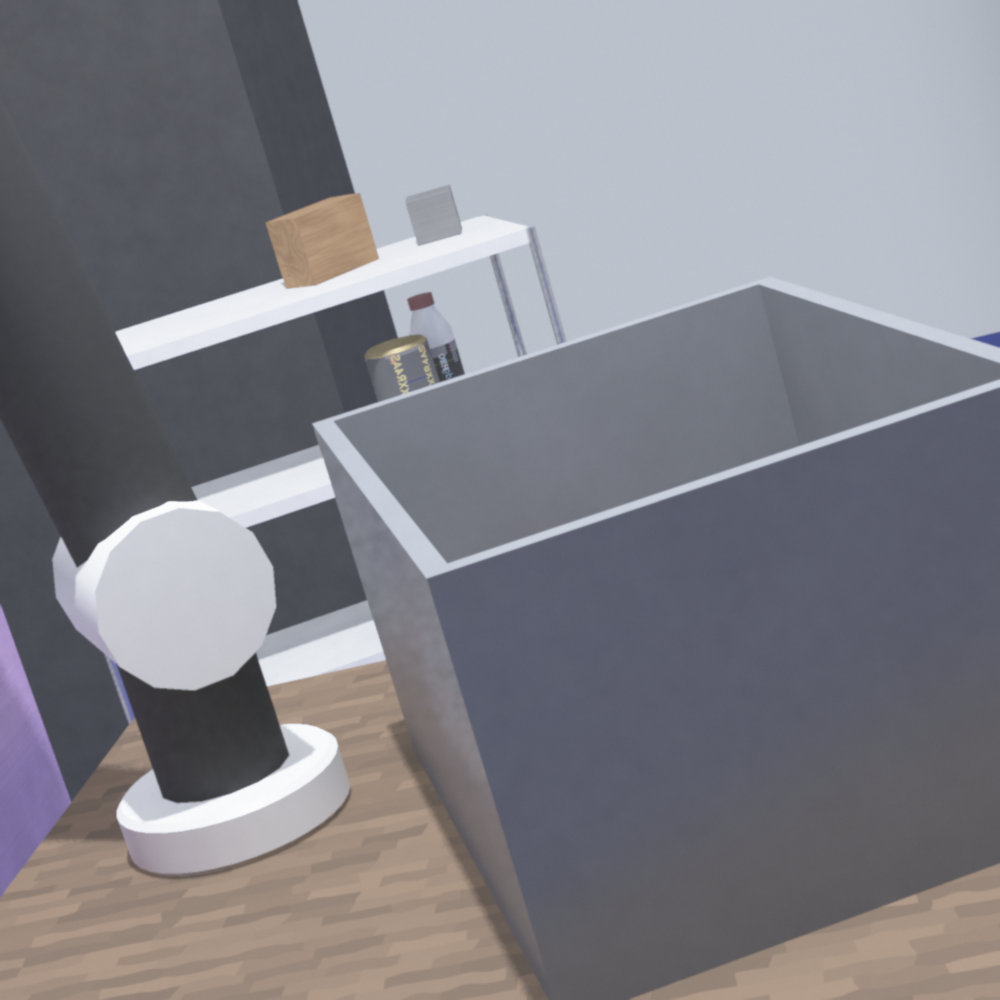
Q: Given pixel (x=519, y=349) and pixel (x=653, y=672), return the one farther from the camera.
a: pixel (x=519, y=349)
b: pixel (x=653, y=672)
A: a
Q: Given pixel (x=886, y=569) and pixel (x=201, y=385), return the one farther from the camera.
a: pixel (x=201, y=385)
b: pixel (x=886, y=569)
A: a
Q: Given pixel (x=617, y=835) and pixel (x=760, y=403), return the one farther from the camera.
a: pixel (x=760, y=403)
b: pixel (x=617, y=835)
A: a
Q: how far away is pixel (x=463, y=681) from the camera in this shot
a: 15.8 centimeters
b: 94.3 centimeters
c: 28.7 centimeters
d: 52.0 centimeters
A: b
Q: Not the pixel distance, the real one: how far is pixel (x=519, y=349) from pixel (x=617, y=835)?
a: 168.9 centimeters
b: 95.3 centimeters
A: a
